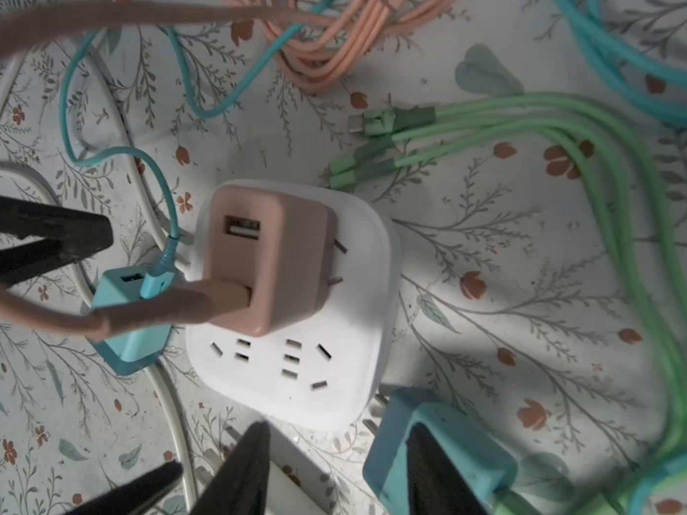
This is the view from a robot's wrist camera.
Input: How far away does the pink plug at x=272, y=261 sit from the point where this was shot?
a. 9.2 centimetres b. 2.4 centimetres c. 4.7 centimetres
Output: a
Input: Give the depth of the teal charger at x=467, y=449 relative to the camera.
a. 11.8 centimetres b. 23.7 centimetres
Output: a
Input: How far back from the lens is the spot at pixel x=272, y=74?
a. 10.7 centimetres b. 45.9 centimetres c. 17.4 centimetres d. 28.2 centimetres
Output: c
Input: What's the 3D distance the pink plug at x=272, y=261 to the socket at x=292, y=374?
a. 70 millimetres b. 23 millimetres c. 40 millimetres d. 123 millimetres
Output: a
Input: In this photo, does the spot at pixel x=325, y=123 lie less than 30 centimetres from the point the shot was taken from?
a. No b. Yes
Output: b
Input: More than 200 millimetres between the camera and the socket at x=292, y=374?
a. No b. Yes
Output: a
